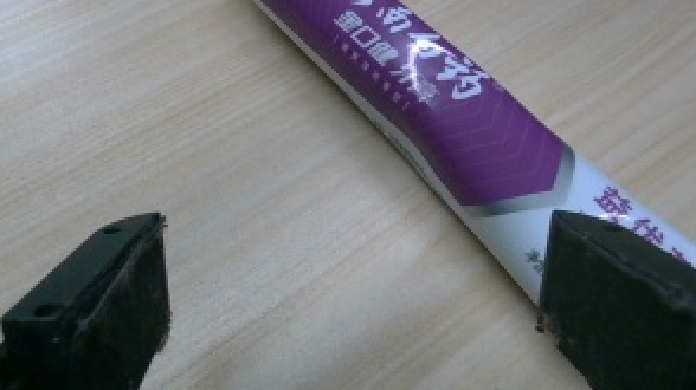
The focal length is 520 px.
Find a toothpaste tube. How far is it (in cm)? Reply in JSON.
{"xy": [507, 173], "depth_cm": 12.8}
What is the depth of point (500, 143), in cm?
12.9
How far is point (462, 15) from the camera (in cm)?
19.1
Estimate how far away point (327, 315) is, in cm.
13.1
